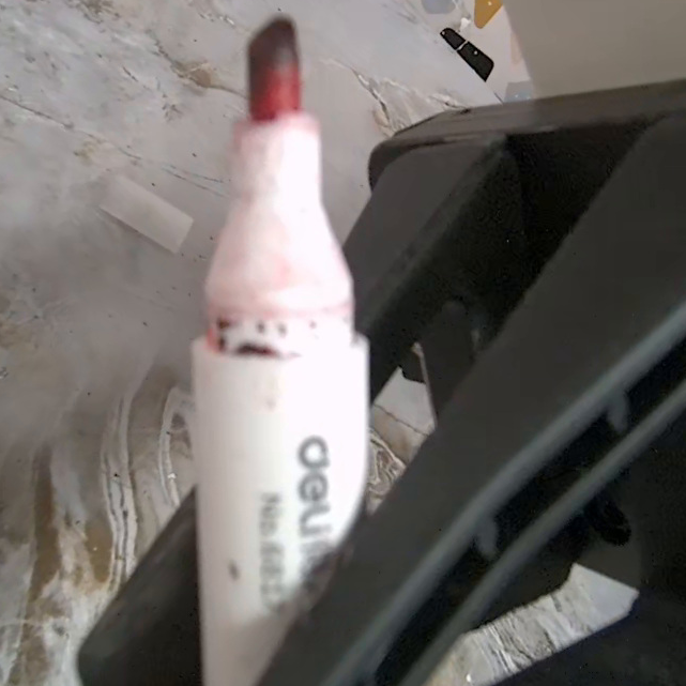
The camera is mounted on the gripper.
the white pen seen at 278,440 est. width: 0.015 metres
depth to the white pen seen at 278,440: 0.060 metres
